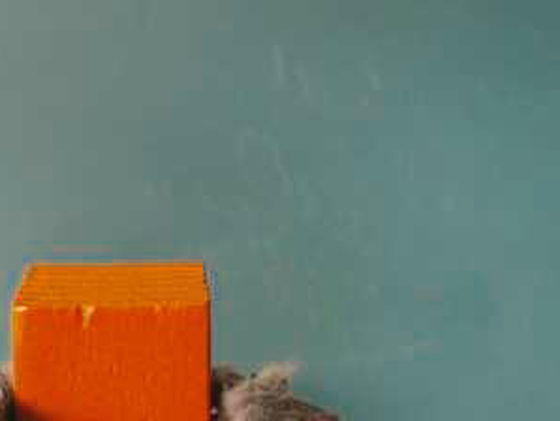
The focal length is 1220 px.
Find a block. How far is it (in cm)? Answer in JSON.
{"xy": [111, 339], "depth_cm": 14.8}
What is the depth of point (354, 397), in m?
0.327
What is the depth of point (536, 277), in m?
0.332
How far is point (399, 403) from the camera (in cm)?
32.7
